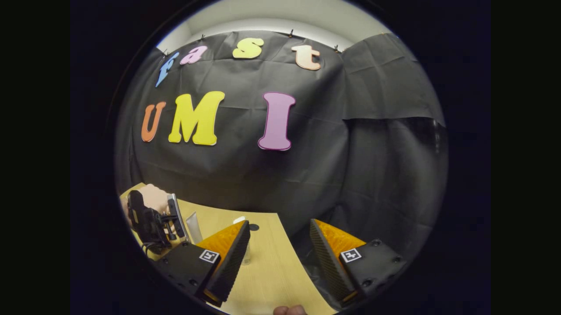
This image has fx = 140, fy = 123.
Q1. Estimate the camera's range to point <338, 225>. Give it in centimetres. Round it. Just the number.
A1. 79

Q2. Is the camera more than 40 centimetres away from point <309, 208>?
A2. yes

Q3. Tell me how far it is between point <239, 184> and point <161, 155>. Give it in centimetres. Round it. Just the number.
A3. 52

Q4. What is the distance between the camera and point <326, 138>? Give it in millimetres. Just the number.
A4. 779

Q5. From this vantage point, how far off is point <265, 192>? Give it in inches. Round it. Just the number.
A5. 30

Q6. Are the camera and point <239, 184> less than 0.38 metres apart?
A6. no

